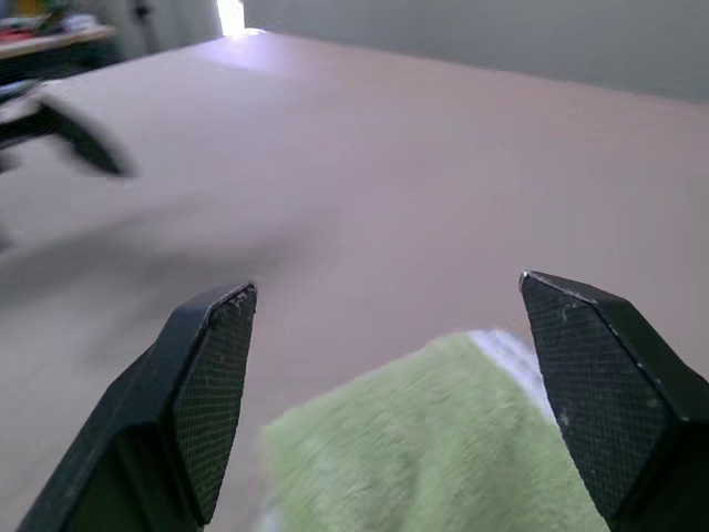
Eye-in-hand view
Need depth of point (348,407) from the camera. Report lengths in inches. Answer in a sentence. Along the camera's viewing axis, point (348,407) is 7.5 in out.
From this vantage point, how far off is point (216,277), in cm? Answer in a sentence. Point (216,277) appears at a camera distance of 28.0 cm.
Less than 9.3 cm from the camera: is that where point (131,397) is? yes
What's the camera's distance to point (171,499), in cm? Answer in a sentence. From where the picture was taken, point (171,499) is about 6.4 cm away.
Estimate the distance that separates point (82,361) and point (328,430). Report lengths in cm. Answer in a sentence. Point (82,361) and point (328,430) sit about 15.3 cm from each other.
